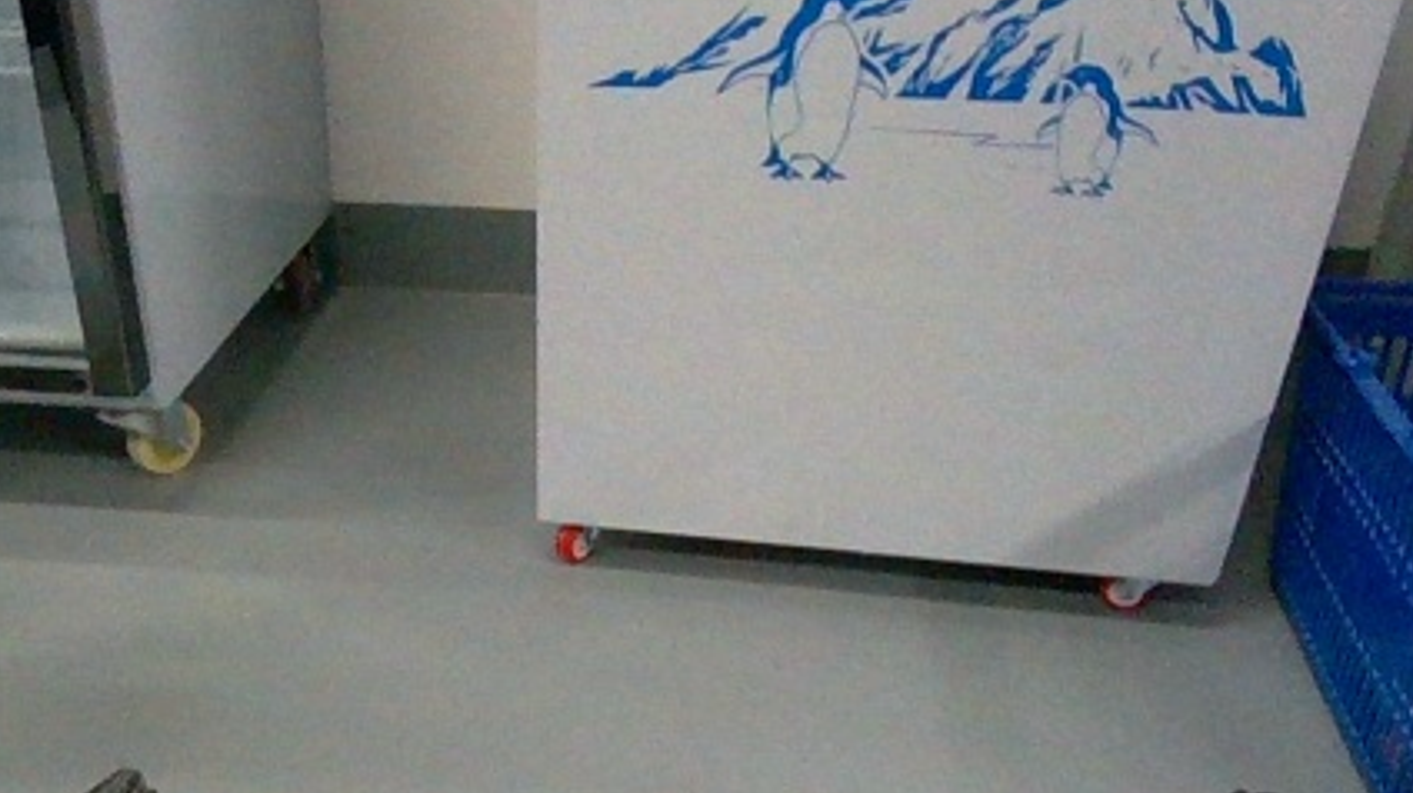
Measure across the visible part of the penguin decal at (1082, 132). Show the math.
Actual span ≈ 6.2 cm
Endpoints: (1054, 93), (1112, 175)
Span in the image = sqrt((1112 - 1054)^2 + (175 - 93)^2) = 100 px
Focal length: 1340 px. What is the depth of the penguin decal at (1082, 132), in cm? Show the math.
Distance = focal length * actual span / span in the image = 1340 * 6.2 / 100 = 83.1 cm
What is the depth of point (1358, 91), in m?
0.762
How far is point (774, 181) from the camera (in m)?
0.851
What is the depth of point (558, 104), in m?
0.854
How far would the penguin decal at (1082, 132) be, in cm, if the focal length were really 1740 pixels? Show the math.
Distance = focal length * actual span / span in the image = 1740 * 6.2 / 100 = 107.9 cm
